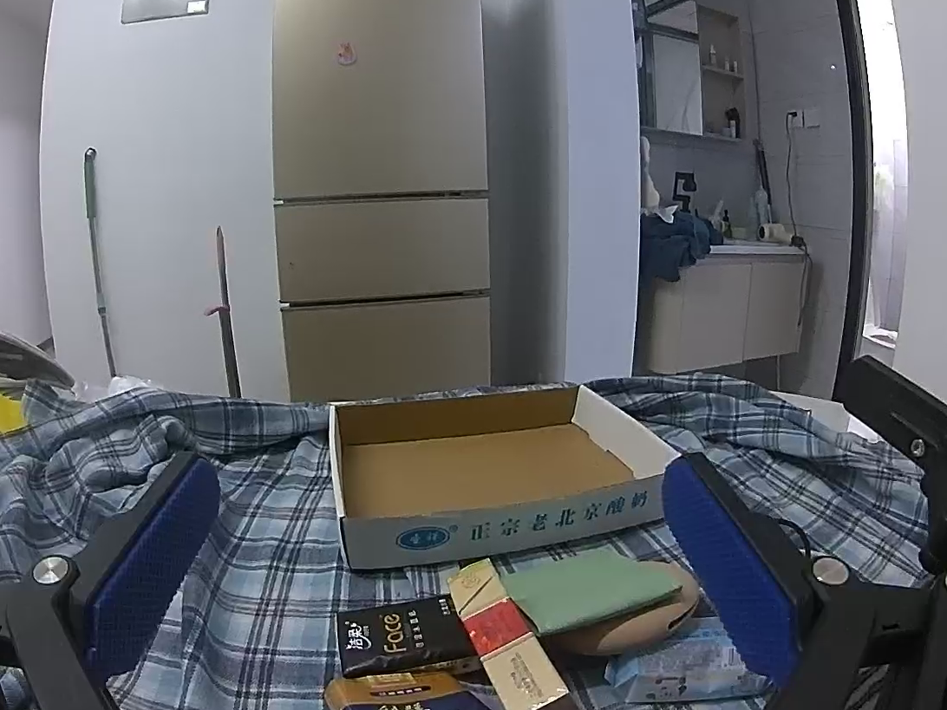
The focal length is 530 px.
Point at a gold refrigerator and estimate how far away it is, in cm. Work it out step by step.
Position in the image: (382, 227)
Opposite edges: (273, 150), (484, 144)
Span in the image = √((484 − 273)² + (150 − 144)²) = 211 px
True span ≈ 51.5 cm
Distance from the camera = focal length × true span ÷ span in the image = 530 × 51.5 ÷ 211 = 129.4 cm
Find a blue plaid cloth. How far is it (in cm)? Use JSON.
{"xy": [223, 700], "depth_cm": 18.0}
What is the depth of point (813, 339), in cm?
182.1
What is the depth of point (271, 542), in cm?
32.1
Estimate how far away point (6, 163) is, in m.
2.313
